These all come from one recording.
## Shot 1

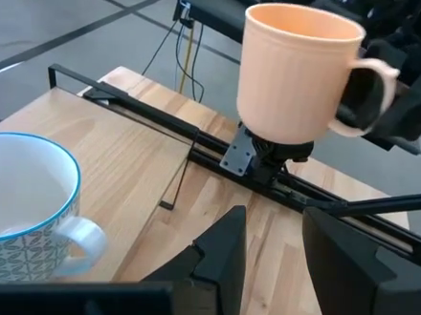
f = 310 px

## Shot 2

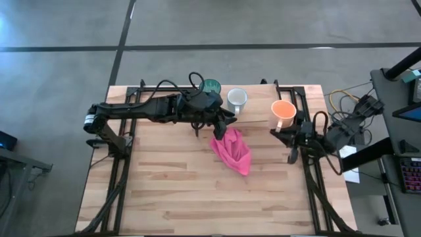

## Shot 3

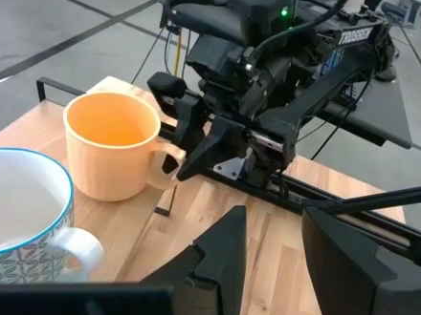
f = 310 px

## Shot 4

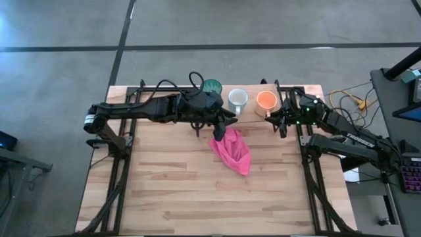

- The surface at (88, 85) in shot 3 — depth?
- I'd estimate 214.0 centimetres.
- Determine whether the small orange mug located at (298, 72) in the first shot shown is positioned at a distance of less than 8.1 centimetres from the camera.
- no
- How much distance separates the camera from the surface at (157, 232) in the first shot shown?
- 48.8 centimetres from the camera.
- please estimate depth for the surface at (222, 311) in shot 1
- It's 6.1 centimetres away.
